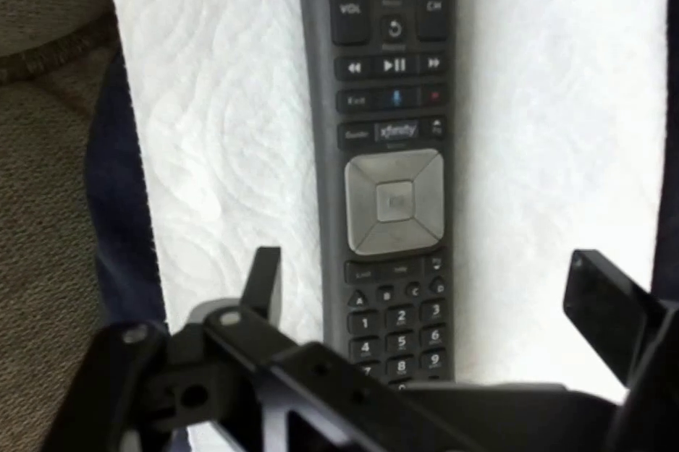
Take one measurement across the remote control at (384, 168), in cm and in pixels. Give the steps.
Real size ≈ 4.5 cm
Edge pixels: (317, 168), (452, 168)
Apparent size = 452 − 317 = 135 px
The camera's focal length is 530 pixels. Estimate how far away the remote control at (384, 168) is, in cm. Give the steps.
Depth = focal length × real size ÷ apparent size = 530 × 4.5 ÷ 135 = 17.7 cm
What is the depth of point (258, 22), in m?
0.169
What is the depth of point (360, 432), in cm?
7.6
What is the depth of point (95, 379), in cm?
9.4
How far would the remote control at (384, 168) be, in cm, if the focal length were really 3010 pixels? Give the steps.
Depth = focal length × real size ÷ apparent size = 3010 × 4.5 ÷ 135 = 100.3 cm
